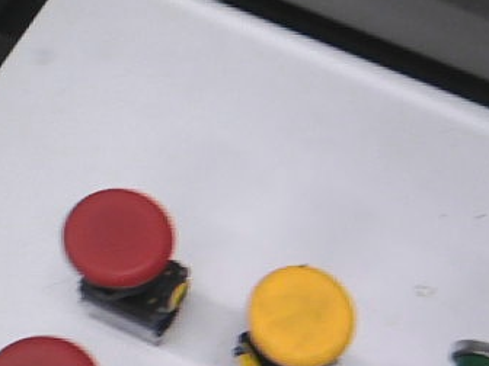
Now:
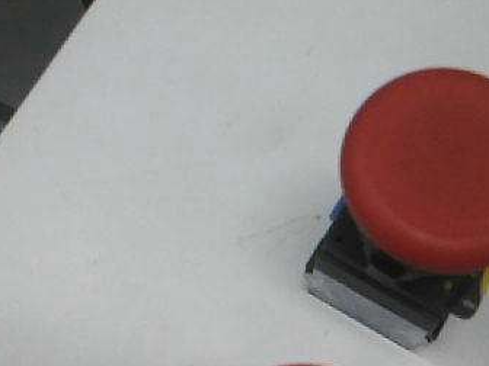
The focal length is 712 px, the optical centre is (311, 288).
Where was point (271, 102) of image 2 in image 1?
[64, 201]
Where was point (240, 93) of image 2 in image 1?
[43, 197]
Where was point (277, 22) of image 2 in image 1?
[67, 151]
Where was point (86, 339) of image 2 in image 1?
out of view
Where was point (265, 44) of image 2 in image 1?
[59, 165]
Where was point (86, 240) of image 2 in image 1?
out of view
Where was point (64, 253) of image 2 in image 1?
out of view
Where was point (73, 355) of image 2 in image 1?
out of view
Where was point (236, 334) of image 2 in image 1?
hidden
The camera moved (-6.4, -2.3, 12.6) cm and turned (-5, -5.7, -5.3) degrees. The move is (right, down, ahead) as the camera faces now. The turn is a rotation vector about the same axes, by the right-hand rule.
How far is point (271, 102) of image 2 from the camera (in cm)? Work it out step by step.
Same point in image 1: (64, 201)
Lens distortion: small
Corrected for the turn = (64, 201) rotated by (5, 5.7, 5.3) degrees = (149, 121)
Disparity in x = 149 - 271 = -122 px
Pixels from centre = 149 - 311 = -162 px
Depth = (focal length * move right - pixels from centre * move ahead) / disparity = (712 * (-6.4) - (-162) * 12.6) / (-122) = (-4556.8 - (-2041.2)) / (-122) = -2515.6 / (-122) = 20.6 cm
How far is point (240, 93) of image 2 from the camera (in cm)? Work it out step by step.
Same point in image 1: (43, 197)
Lens distortion: small
Corrected for the turn = (43, 197) rotated by (5, 5.7, 5.3) degrees = (130, 116)
Disparity in x = 130 - 240 = -110 px
Pixels from centre = 130 - 311 = -181 px
Depth = (focal length * move right - pixels from centre * move ahead) / disparity = (712 * (-6.4) - (-181) * 12.6) / (-110) = (-4556.8 - (-2280.6)) / (-110) = -2276.2 / (-110) = 20.7 cm
